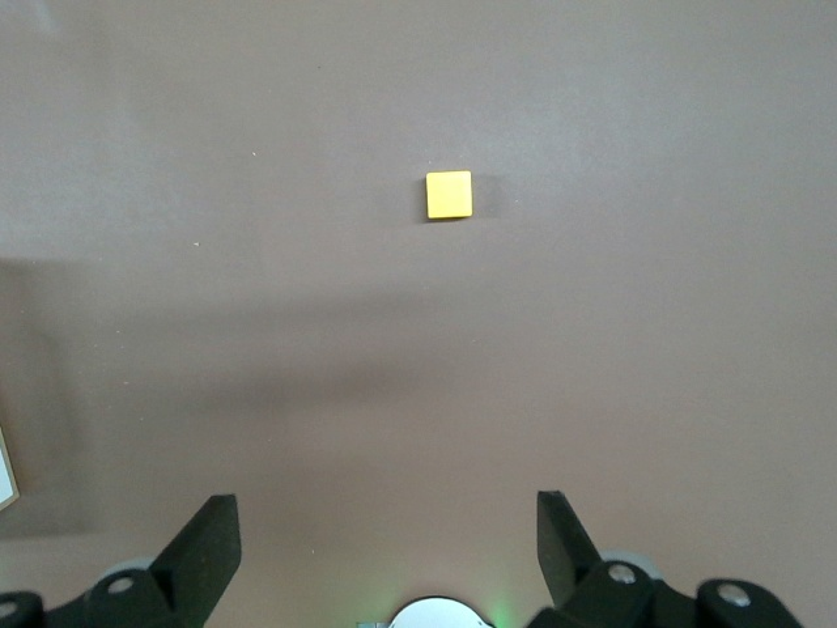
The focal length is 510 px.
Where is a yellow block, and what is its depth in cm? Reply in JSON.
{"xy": [449, 189], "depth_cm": 58.1}
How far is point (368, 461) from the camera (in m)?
0.687
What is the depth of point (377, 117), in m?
0.596
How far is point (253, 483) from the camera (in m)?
0.701
